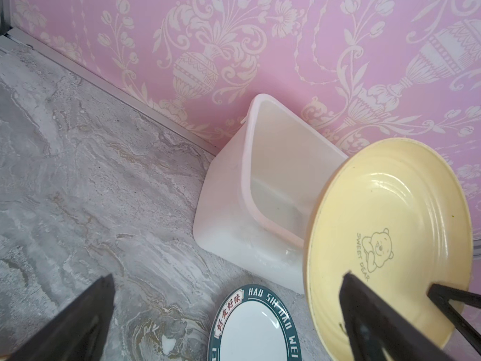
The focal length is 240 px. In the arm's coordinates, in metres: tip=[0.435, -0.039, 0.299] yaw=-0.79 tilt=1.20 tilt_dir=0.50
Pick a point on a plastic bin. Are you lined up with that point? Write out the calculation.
Plastic bin: at (220, 207)
Going straight down, the gripper lands at: (87, 323)
Offset right in the picture ~ 0.110 m
Offset up in the picture ~ 0.124 m
Picture right, in the arm's axes = (cos(yaw), sin(yaw)) = (cos(-0.79), sin(-0.79)) = (0.704, -0.710)
Picture up, in the arm's axes = (-sin(yaw), cos(yaw)) = (0.710, 0.704)
Move = offset right * picture right + offset up * picture up = 0.110 * (0.704, -0.710) + 0.124 * (0.710, 0.704) = (0.165, 0.009) m
New position = tip + move = (0.435, -0.039) + (0.165, 0.009) = (0.600, -0.030) m
Length of the move = sqrt(0.165**2 + 0.009**2) = 0.165 m
Lined up (within 0.02 m)? 0.165 >= 0.02, so no
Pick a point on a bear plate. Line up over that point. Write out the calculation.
Bear plate: at (387, 248)
Going straight down, the gripper lands at: (87, 323)
Offset right in the picture ~ 0.209 m
Offset up in the picture ~ 0.052 m
Picture right, in the arm's axes = (cos(yaw), sin(yaw)) = (cos(-0.79), sin(-0.79)) = (0.704, -0.710)
Picture up, in the arm's axes = (-sin(yaw), cos(yaw)) = (0.710, 0.704)
Move = offset right * picture right + offset up * picture up = 0.209 * (0.704, -0.710) + 0.052 * (0.710, 0.704) = (0.184, -0.112) m
New position = tip + move = (0.435, -0.039) + (0.184, -0.112) = (0.619, -0.151) m
Length of the move = sqrt(0.184**2 + (-0.112)**2) = 0.215 m
Lined up to begin with (within 0.02 m)? 0.215 >= 0.02, so no
